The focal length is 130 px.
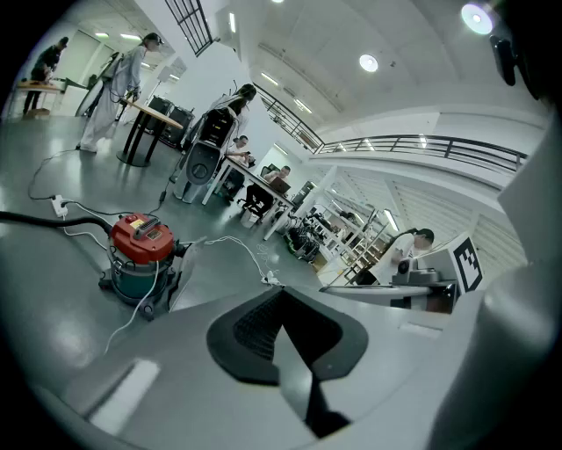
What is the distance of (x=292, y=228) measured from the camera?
285.0cm

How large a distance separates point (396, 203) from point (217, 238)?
3.977 m

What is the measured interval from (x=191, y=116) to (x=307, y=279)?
441.1 cm

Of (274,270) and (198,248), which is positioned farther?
(274,270)

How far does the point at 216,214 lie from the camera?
5.931ft

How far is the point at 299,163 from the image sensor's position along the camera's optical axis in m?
5.443

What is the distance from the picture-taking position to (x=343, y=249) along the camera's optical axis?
89.62 inches

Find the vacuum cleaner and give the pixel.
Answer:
(141, 256)

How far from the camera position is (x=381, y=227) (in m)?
2.364

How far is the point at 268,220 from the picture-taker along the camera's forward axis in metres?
3.079

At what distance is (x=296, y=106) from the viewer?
4.358 m

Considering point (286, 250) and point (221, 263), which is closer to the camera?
point (221, 263)

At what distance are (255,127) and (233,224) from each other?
3.105 metres

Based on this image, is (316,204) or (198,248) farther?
(316,204)

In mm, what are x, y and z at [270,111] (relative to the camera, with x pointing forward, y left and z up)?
(4336, 354, 4444)

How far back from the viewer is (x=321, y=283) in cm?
220.3

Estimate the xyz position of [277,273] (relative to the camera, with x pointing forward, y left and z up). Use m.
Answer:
(1.612, 0.025, -0.641)

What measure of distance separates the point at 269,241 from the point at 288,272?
2.211 feet
